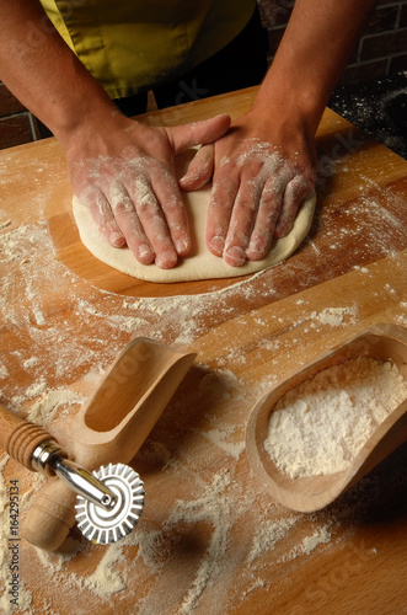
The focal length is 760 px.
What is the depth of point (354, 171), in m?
0.87
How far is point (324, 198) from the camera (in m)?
0.84
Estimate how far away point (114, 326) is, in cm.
73.5
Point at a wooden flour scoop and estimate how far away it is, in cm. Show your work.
Position in the image: (106, 444)
Edge pixels: (44, 547), (162, 346)
Size in the image = √((162 − 44)² + (547 − 346)²) = 233 px
Physical size ≈ 18.9 cm
Depth = focal length × physical size ÷ size in the image = 760 × 18.9 ÷ 233 = 61.6 cm
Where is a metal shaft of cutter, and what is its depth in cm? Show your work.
Position in the image: (71, 475)
Edge pixels: (36, 449), (113, 504)
Size in the image = √((113 − 36)² + (504 − 449)²) = 95 px
Physical size ≈ 7.2 cm
Depth = focal length × physical size ÷ size in the image = 760 × 7.2 ÷ 95 = 57.6 cm
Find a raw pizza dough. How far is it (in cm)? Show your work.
Position in the image: (198, 251)
Edge pixels: (85, 244), (304, 236)
Size in the image = √((304 − 85)² + (244 − 236)²) = 219 px
Physical size ≈ 22.5 cm
Depth = focal length × physical size ÷ size in the image = 760 × 22.5 ÷ 219 = 78.1 cm
